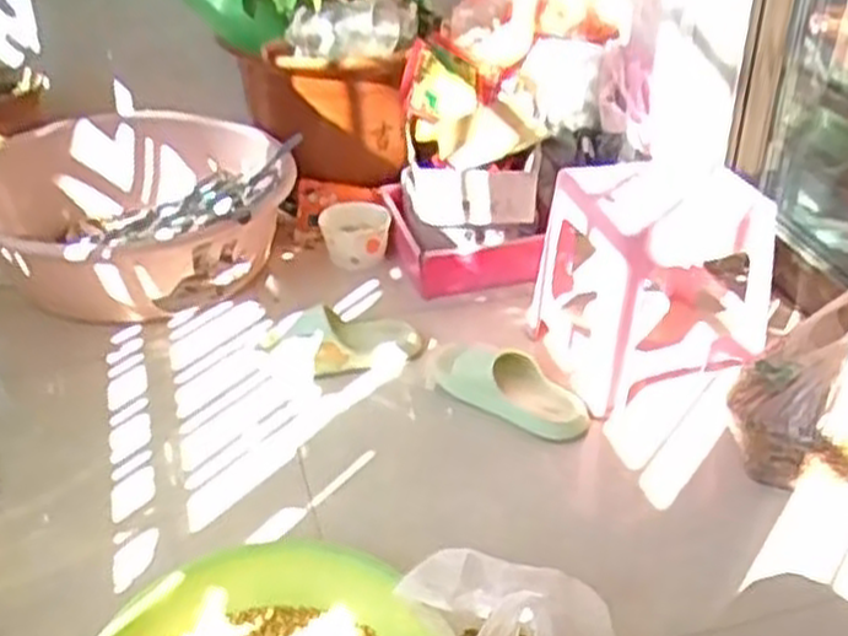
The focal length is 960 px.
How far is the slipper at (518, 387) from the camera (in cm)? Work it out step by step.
Opposite edges: (436, 353), (590, 425)
Real size across the view ≈ 25.5 cm
Apparent size = √((590 − 436)² + (425 − 353)²) = 170 px
Depth = focal length × real size ÷ apparent size = 960 × 25.5 ÷ 170 = 144.0 cm
